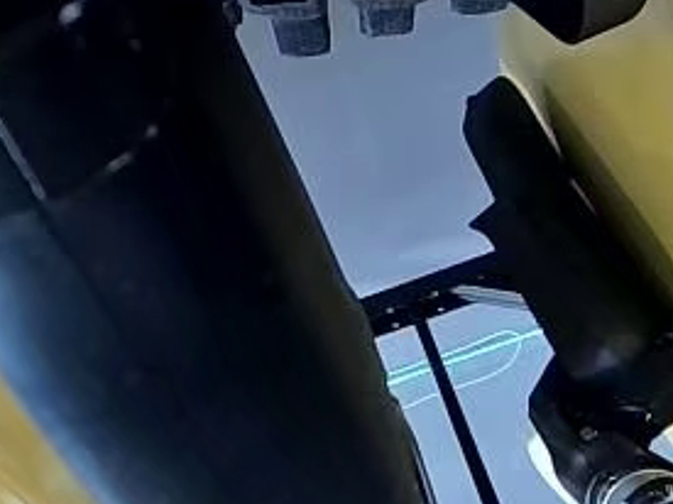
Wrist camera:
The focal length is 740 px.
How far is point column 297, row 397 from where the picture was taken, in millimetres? Around 67 millimetres.
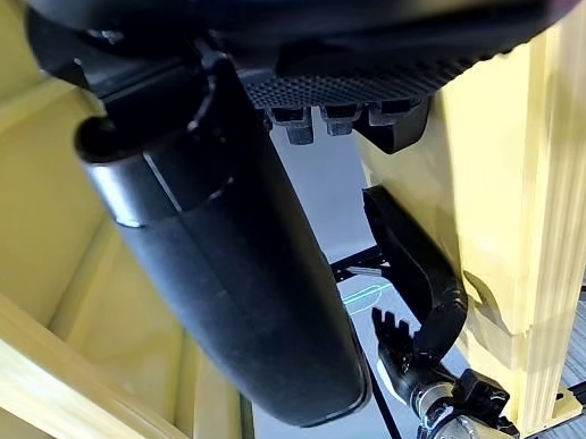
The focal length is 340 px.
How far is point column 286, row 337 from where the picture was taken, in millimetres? Around 71 millimetres.
